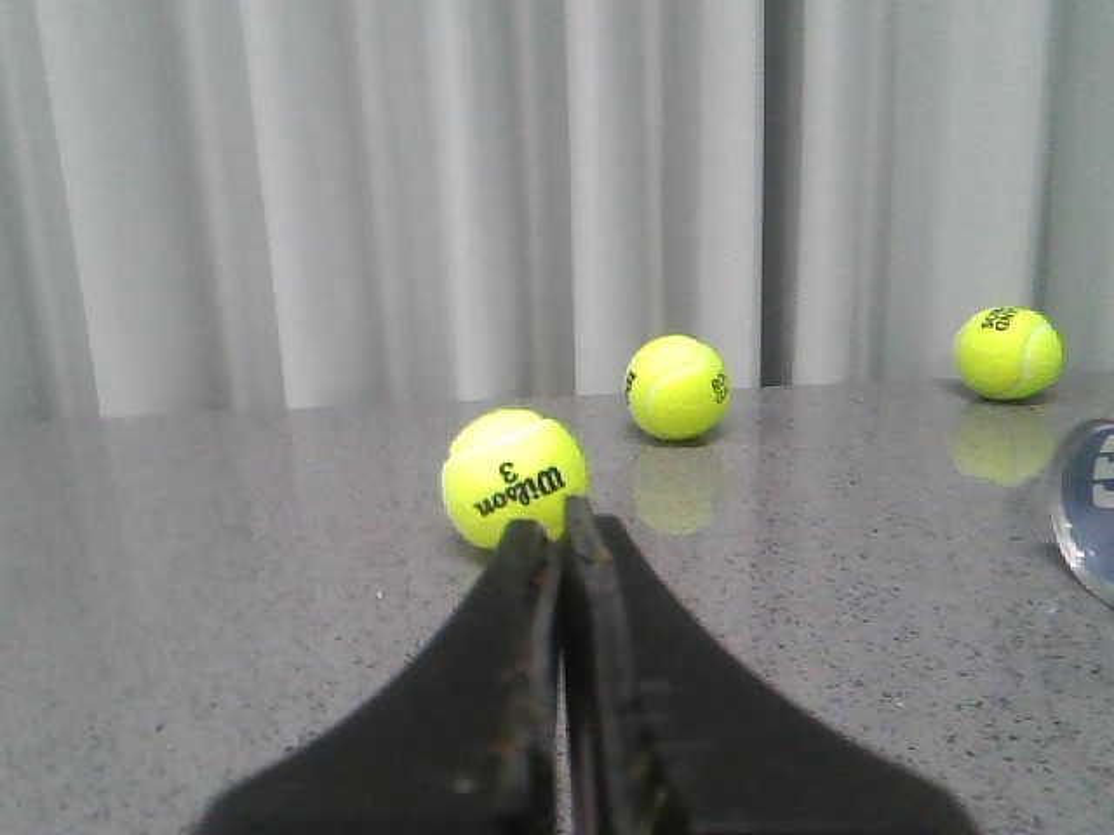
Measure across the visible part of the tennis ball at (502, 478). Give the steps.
Actual span ≈ 6.8 cm
Opposite edges: (440, 488), (586, 466)
Span in the image = √((586 − 440)² + (488 − 466)²) = 148 px
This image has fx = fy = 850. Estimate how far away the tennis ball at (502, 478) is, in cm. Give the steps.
Depth = focal length × actual span ÷ span in the image = 850 × 6.8 ÷ 148 = 39.1 cm
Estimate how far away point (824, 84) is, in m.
0.627
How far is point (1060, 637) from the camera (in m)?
0.316
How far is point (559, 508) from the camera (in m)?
0.382
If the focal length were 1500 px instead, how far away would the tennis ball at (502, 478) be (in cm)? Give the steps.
Depth = focal length × actual span ÷ span in the image = 1500 × 6.8 ÷ 148 = 68.9 cm
